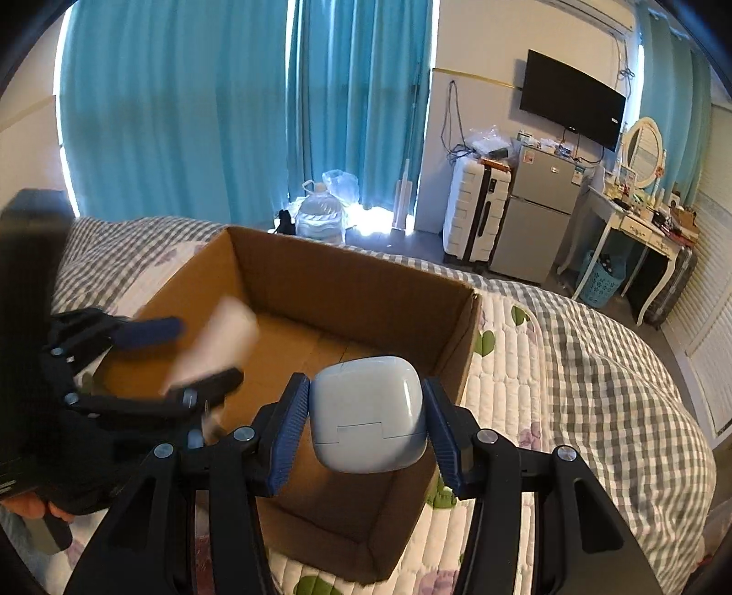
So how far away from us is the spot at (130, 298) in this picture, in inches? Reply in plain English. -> I'd estimate 11.5in.
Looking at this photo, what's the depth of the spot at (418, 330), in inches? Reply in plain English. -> 9.0in from the camera.
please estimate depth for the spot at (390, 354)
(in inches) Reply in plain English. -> About 10.5in.
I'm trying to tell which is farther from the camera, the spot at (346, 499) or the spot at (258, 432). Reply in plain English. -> The spot at (346, 499), by depth.
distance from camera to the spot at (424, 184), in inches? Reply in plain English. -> 69.9in or so.
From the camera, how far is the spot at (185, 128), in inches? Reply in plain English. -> It's about 33.9in away.
